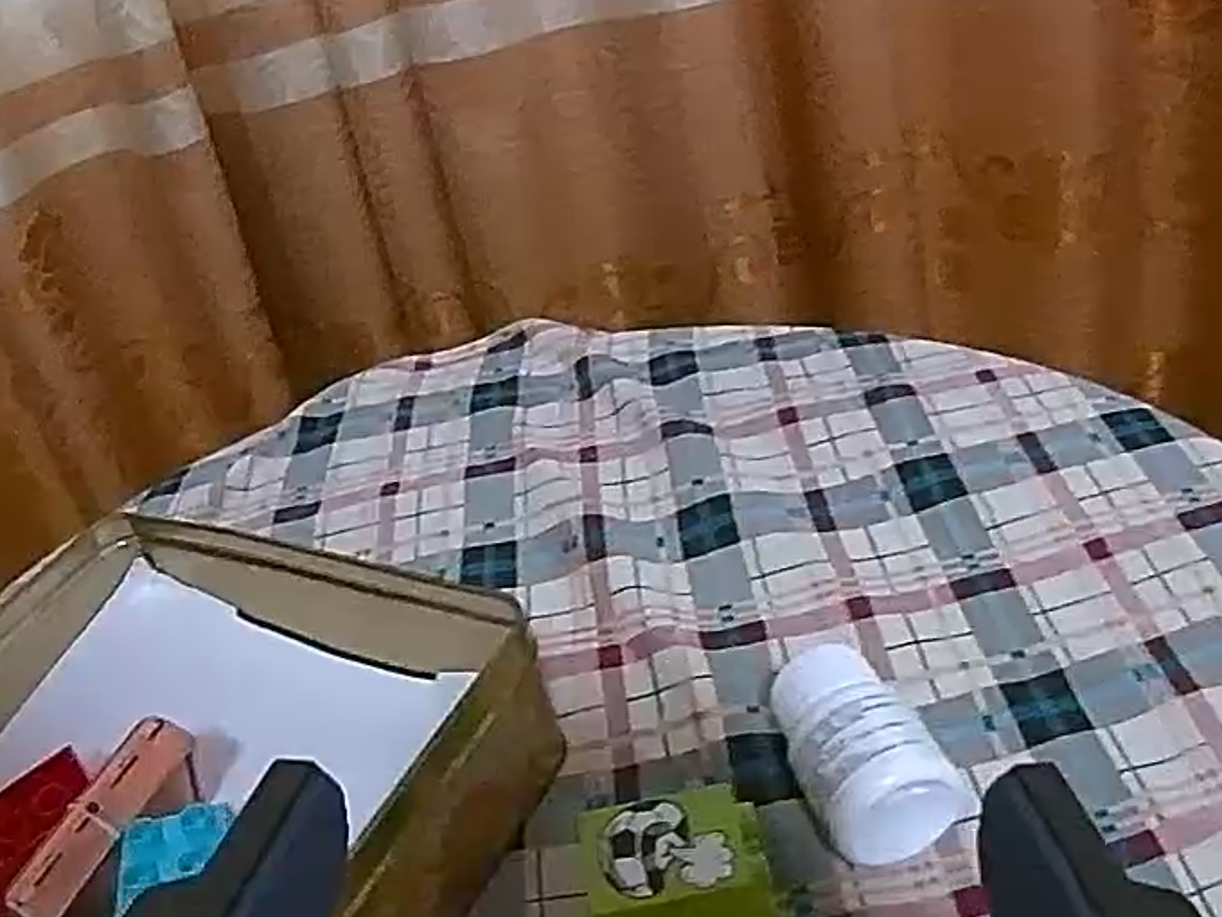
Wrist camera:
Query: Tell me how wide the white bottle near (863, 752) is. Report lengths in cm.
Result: Approx. 3.5 centimetres
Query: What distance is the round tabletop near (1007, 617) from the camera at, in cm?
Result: Approx. 32.7 centimetres
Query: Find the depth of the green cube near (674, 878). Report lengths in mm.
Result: Approx. 243 millimetres
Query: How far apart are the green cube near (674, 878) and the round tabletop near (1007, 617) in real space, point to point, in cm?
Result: Approx. 14.2 centimetres
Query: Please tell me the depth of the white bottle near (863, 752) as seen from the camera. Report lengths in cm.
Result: Approx. 25.7 centimetres
